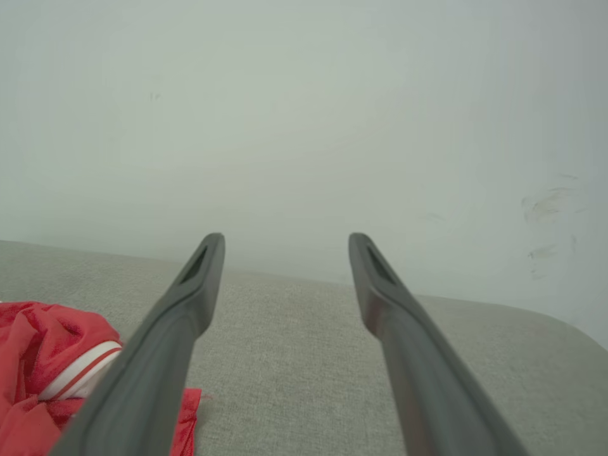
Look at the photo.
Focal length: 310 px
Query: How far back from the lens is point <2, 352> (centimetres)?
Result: The depth is 19.2 centimetres.
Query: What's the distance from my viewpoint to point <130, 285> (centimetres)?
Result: Somewhere near 39.8 centimetres.
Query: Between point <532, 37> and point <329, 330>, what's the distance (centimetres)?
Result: Best guess: 54.7 centimetres.
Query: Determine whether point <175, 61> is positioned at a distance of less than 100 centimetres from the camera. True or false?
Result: True
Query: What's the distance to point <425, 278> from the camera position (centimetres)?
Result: It's roughly 64.4 centimetres from the lens.
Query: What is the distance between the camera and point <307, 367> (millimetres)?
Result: The camera is 297 millimetres from point <307, 367>.
